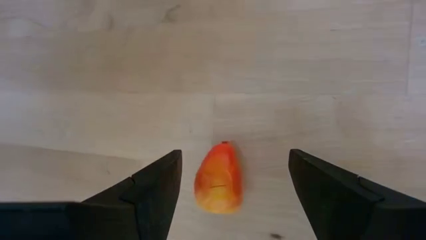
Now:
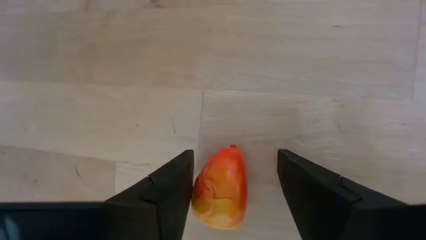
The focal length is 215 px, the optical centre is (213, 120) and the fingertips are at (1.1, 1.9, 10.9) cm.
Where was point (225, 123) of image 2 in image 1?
[234, 123]
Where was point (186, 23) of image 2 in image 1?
[197, 35]
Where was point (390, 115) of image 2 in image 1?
[386, 110]
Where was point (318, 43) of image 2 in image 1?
[316, 47]
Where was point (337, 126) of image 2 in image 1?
[337, 122]
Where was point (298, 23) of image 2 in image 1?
[297, 30]
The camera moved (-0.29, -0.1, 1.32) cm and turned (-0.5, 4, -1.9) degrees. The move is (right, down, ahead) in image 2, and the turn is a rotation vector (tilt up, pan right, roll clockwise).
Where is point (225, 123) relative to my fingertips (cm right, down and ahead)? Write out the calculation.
Same point in image 1: (234, 123)
Lens distortion: small
With the camera's turn undone = (234, 123) rotated by (0.5, -4, 1.9) degrees = (219, 122)
Shift in x = 219 - 225 = -6 px, too small to triangulate
Depth by eye ≈ 11.6 cm
Right of the camera = (x - centre x) * depth / focal length = (225 - 213) * 11.6 / 215 = 0.6 cm
Down from the camera = (y - centre y) * depth / focal length = (123 - 120) * 11.6 / 215 = 0.2 cm
From the fingertips = (right, down, depth) - fingertips = (0.6, 0.2, 11.6) - (1.1, 1.9, 10.9) = (-0.5, -1.7, 0.7) cm
Would closing now pinch that exact spot? maybe
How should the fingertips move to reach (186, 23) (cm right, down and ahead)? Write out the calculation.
Same point in image 1: (197, 35)
Lens distortion: small
With the camera's turn undone = (197, 35) rotated by (0.5, -4, 1.9) degrees = (185, 31)
Shift in y = 31 - 23 = 8 px, too small to triangulate
Depth by eye ≈ 12.4 cm
Right of the camera = (x - centre x) * depth / focal length = (186 - 213) * 12.4 / 215 = -1.6 cm
Down from the camera = (y - centre y) * depth / focal length = (23 - 120) * 12.4 / 215 = -5.6 cm
From the fingertips = (right, down, depth) - fingertips = (-1.6, -5.6, 12.4) - (1.1, 1.9, 10.9) = (-2.7, -7.5, 1.5) cm
Would closing now pinch that exact spot? no
